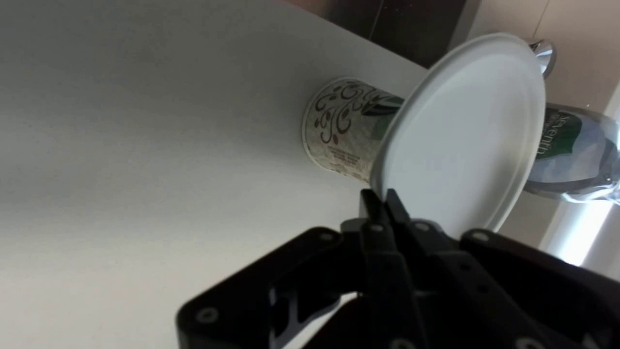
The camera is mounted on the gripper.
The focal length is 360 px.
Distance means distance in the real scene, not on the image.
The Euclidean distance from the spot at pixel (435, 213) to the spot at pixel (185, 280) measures 21.4 cm.
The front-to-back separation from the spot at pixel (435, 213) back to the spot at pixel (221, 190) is 7.0 cm.
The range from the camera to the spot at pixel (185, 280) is 30.4 cm.
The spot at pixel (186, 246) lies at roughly 29.3 cm from the camera.
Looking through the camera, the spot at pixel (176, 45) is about 23.7 cm away.
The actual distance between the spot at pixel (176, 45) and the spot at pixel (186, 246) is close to 15.7 cm.
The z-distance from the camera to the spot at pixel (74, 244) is 25.3 cm.
